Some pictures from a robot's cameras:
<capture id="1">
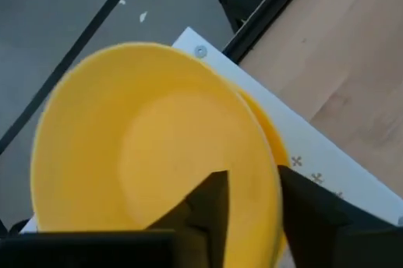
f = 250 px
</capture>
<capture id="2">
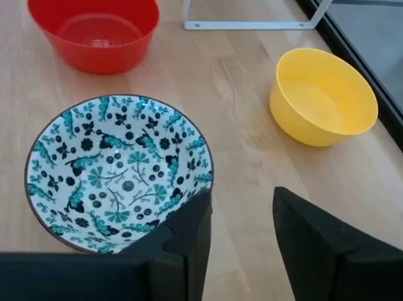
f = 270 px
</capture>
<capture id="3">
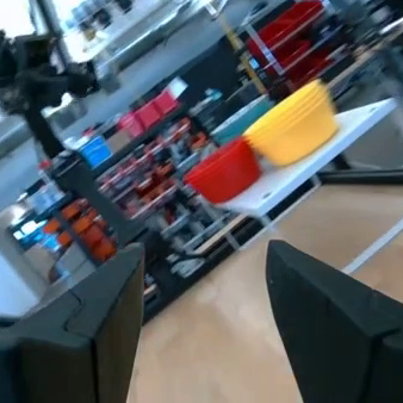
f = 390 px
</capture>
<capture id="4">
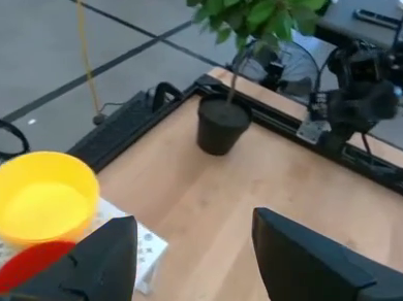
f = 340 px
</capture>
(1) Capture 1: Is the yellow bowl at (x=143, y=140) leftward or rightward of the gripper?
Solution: Pretty sure it's left.
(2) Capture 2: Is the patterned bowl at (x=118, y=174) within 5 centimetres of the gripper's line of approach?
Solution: No.
